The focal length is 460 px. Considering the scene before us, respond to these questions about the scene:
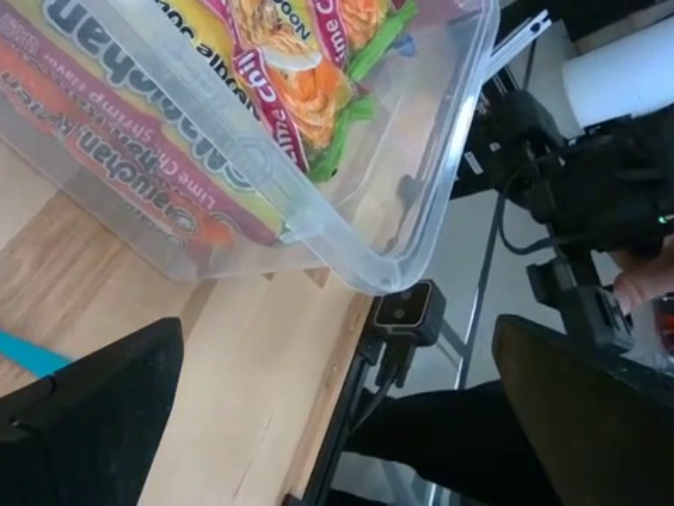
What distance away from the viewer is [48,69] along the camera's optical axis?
0.150 metres

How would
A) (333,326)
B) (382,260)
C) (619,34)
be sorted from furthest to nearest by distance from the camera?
(619,34)
(333,326)
(382,260)

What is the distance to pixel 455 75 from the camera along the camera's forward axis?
25.6 cm

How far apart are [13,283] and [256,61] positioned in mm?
149

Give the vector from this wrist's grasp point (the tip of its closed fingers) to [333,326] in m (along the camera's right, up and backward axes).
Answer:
(-0.006, -0.038, -0.247)

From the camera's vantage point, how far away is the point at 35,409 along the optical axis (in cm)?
5.9

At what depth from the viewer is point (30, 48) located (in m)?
0.145

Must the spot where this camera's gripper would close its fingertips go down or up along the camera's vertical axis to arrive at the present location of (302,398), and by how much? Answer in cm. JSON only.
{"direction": "down", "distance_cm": 8.2}

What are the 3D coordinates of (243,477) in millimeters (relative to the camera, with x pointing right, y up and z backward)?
(-57, -137, -272)

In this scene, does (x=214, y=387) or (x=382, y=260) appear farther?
(x=214, y=387)

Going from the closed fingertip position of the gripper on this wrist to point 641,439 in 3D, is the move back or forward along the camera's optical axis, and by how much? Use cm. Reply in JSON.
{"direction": "back", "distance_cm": 4.0}

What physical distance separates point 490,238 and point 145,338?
2.803 m

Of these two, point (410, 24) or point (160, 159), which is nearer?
point (160, 159)

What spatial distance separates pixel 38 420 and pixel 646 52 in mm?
4205

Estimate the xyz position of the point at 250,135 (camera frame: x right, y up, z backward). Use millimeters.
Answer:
(-24, 32, -123)

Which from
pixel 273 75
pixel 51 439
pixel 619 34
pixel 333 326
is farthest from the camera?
pixel 619 34

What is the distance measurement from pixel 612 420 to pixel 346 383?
0.961ft

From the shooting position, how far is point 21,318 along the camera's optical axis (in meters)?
0.199

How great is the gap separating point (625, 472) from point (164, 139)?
16.0 centimetres

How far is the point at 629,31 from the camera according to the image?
356.8 cm

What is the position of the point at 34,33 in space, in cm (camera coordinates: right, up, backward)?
(-9.9, 7.2, -14.1)

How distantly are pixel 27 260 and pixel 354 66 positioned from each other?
214mm

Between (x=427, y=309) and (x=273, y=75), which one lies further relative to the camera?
(x=427, y=309)

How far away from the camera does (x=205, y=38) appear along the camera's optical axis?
168mm

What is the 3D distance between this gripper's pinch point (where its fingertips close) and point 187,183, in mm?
98

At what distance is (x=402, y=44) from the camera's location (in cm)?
30.5

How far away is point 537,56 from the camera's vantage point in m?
3.389
